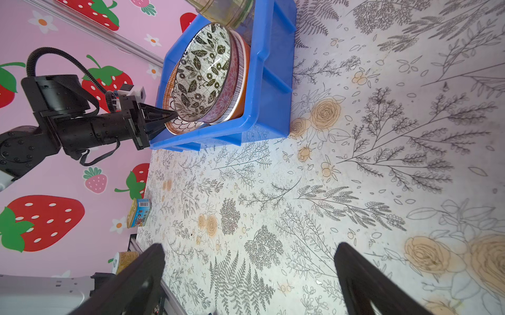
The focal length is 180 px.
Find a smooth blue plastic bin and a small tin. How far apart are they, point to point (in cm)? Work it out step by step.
Smooth blue plastic bin: at (263, 121), depth ≈ 21.9 cm
Small tin: at (141, 205), depth ≈ 62.3 cm
Difference across the image ≈ 44.9 cm
Depth difference = 62.3 − 21.9 = 40.4 cm
Total distance = √(difference across the image² + depth difference²) = √(44.9² + 40.4²) = 60.4 cm
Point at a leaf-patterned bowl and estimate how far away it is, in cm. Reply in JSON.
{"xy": [206, 77], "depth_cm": 27.7}
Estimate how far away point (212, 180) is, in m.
0.390
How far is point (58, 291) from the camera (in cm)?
36.2
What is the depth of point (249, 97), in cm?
19.4
